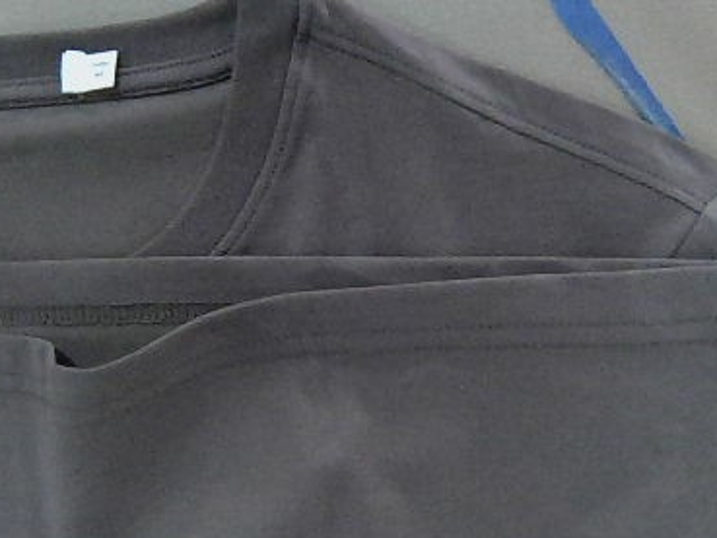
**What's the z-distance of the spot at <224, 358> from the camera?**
286 millimeters.

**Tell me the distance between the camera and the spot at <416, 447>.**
279 millimeters.

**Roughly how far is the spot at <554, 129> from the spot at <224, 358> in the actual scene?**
124 millimeters.

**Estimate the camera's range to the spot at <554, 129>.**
265 millimeters.

